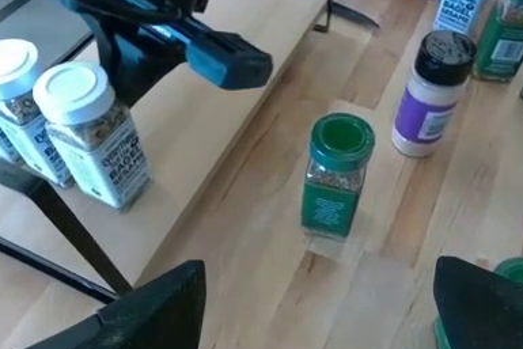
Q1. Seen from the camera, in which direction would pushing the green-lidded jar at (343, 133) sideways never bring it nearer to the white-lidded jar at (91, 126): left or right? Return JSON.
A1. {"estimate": "right"}

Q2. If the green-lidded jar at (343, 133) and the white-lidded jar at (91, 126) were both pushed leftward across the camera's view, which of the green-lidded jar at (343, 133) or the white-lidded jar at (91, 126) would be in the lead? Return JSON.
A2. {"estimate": "the white-lidded jar"}

